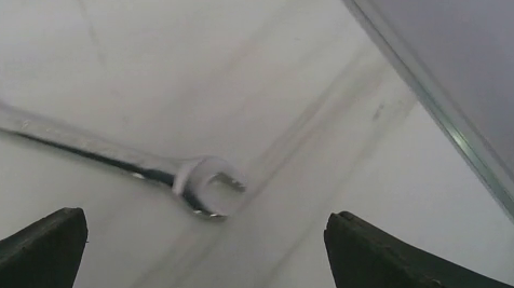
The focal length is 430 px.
(1) to reach the silver open-ended wrench at x=82, y=146 do the jaws go right? Answer yes or no.
Solution: no
(2) What is the depth gap between the gripper fingertips and the silver open-ended wrench at x=82, y=146, along the approach direction only? Give it in centimeters.
Solution: 6.9 centimeters
